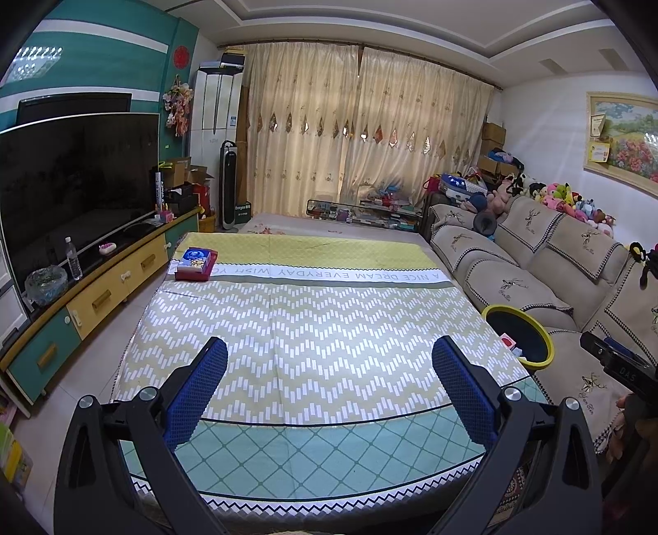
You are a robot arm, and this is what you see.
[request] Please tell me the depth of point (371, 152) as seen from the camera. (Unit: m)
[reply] 2.653 metres
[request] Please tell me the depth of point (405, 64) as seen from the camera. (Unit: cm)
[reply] 202.7 centimetres
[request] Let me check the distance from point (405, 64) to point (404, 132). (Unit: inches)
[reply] 34.1 inches
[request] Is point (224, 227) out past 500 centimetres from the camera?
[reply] nope
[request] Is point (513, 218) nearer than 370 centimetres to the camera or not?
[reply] yep
